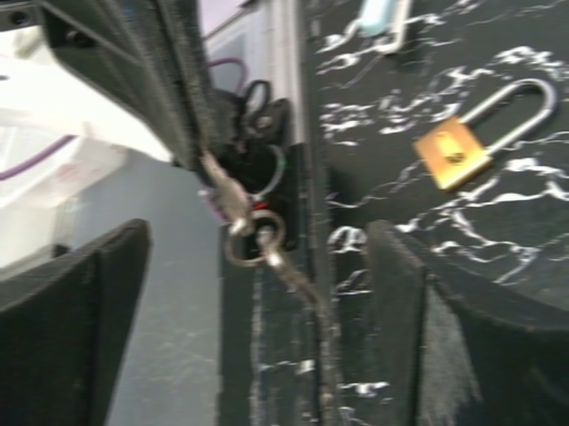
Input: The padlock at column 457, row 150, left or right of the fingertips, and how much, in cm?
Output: right 16.1
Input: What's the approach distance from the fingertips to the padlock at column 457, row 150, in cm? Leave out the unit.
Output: 18.4
